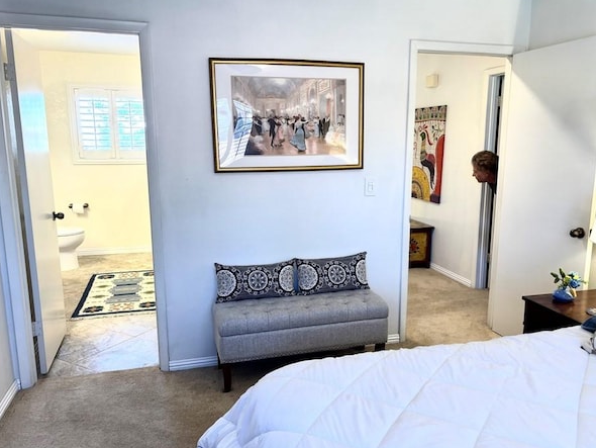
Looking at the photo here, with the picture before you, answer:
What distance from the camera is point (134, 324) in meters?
3.84

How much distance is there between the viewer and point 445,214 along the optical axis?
16.9 feet

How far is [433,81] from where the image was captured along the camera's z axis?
5.12 metres

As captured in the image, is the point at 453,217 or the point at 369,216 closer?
the point at 369,216

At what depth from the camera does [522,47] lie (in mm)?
3295

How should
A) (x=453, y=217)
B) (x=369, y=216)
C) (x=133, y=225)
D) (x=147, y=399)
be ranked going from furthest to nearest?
(x=133, y=225) → (x=453, y=217) → (x=369, y=216) → (x=147, y=399)

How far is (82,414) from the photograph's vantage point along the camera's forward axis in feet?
8.34

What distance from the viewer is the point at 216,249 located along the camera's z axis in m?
3.01

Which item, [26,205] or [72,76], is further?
[72,76]

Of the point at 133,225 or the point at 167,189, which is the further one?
the point at 133,225

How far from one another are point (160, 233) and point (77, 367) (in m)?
1.10

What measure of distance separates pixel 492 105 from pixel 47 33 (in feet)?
14.7

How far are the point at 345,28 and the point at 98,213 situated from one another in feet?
14.3

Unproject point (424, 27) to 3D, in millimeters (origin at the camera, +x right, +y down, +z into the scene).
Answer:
(842, -1300, 3089)

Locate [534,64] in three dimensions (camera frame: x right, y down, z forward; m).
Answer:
(1.59, -1.07, 3.10)

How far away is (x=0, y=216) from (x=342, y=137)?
6.86 ft

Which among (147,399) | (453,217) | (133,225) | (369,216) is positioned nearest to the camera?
(147,399)

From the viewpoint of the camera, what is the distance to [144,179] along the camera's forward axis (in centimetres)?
613

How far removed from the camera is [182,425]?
8.00 feet

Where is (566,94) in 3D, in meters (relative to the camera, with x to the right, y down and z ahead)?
(1.67, -0.81, 2.88)

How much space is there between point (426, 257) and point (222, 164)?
3283 mm

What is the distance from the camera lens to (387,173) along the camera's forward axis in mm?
3208

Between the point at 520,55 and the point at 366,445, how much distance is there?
298 cm
